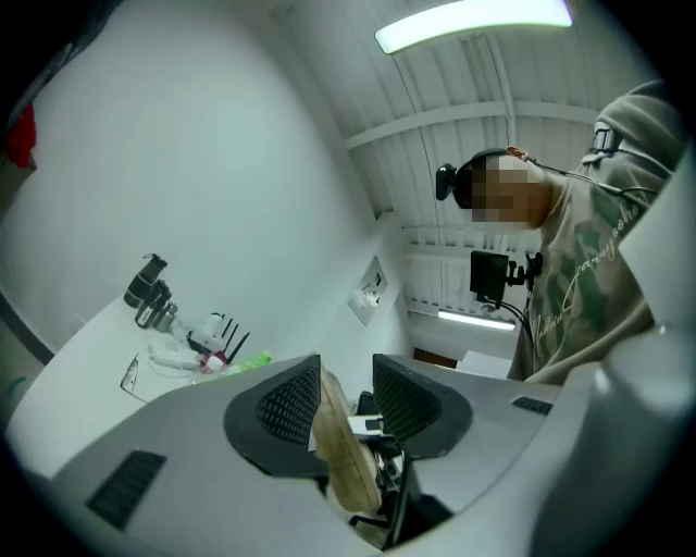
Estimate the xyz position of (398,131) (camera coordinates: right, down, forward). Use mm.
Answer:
(428, -1211, 1067)

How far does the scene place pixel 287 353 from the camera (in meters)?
1.18

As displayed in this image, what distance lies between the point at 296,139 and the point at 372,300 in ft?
5.28

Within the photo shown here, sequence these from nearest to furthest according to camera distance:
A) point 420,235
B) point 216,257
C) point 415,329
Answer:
point 216,257 < point 420,235 < point 415,329

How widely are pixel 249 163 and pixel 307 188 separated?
0.47m

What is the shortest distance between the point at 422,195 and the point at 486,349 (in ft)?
10.73

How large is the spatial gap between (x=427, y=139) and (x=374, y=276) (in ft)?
4.63

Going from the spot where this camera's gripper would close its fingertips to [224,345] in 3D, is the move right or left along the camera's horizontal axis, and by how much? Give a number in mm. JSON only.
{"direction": "left", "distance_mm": 733}

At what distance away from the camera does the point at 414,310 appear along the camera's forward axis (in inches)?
132.64

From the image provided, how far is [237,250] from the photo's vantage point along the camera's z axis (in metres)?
0.89

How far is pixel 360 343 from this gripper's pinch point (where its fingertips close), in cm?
166.9

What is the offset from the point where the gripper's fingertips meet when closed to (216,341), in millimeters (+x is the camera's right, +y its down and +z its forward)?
(-682, 282, 579)

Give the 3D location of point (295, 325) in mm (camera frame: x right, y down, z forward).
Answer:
(-421, 402, 1273)

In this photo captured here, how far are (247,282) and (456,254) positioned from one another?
7.220 ft

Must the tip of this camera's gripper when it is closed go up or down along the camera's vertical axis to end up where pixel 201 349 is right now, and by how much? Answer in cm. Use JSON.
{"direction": "down", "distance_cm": 30.1}

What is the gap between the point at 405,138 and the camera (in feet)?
3.99

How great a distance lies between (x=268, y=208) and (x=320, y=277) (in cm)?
69.8

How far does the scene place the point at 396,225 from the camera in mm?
1945

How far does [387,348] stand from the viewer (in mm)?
2885

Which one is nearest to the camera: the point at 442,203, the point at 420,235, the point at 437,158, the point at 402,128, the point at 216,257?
the point at 216,257

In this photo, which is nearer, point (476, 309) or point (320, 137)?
point (320, 137)

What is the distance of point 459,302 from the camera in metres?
2.64

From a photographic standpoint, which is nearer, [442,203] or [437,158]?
[437,158]

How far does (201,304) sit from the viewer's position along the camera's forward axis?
753mm

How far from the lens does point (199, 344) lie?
0.61 meters

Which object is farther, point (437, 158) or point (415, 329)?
point (415, 329)

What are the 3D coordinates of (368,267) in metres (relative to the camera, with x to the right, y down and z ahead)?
(0.202, -0.091, 1.561)
